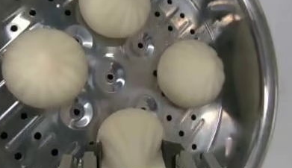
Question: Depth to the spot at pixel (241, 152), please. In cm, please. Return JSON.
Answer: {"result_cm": 23.8}

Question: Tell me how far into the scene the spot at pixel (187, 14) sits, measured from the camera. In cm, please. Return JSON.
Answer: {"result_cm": 29.9}

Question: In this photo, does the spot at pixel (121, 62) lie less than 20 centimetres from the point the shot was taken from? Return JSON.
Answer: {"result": false}

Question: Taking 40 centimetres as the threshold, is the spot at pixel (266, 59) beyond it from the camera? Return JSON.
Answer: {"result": false}

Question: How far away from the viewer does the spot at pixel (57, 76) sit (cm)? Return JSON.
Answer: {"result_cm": 19.7}

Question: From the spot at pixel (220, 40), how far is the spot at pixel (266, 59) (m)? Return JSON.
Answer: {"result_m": 0.055}

